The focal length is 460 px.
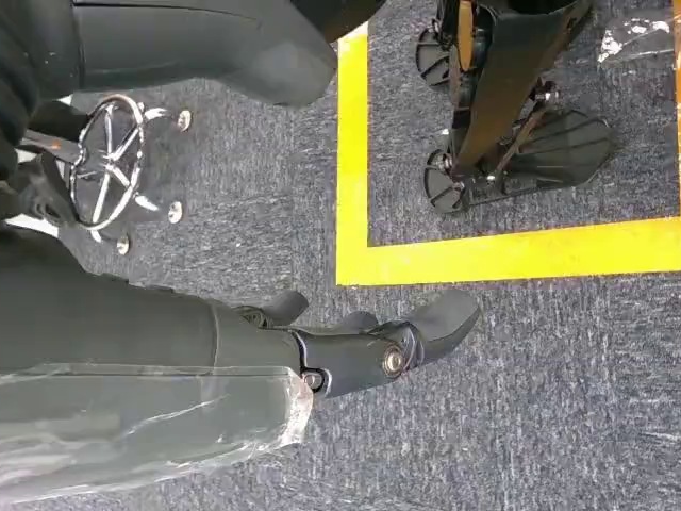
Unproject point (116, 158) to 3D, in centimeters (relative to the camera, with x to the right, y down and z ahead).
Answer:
(-53.4, -23.3, 110.7)

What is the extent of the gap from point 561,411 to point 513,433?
0.065 meters

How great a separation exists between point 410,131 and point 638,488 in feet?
1.743

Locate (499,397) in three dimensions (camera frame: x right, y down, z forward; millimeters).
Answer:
(199, 178, 570)

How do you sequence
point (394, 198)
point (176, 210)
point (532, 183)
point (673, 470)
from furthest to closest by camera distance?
point (176, 210), point (394, 198), point (532, 183), point (673, 470)

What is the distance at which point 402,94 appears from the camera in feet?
2.332

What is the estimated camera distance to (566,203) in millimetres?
552

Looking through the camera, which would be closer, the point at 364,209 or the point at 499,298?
the point at 499,298

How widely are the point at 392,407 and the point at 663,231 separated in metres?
0.405

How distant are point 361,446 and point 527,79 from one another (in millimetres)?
546

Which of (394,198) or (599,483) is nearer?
(599,483)

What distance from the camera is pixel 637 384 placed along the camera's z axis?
48.8 cm

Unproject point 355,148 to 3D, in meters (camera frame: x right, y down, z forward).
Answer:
(0.025, -0.174, 0.749)

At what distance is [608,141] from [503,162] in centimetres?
13.4

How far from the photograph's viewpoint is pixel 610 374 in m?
0.504

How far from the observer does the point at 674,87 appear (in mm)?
503

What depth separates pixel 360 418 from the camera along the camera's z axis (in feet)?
2.241

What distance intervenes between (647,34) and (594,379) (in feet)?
1.326

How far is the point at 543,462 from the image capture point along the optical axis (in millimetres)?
532

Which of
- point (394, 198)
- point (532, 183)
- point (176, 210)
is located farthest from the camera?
point (176, 210)

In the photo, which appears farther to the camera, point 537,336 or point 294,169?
point 294,169

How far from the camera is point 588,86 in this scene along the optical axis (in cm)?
55.4

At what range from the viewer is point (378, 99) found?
0.736 metres
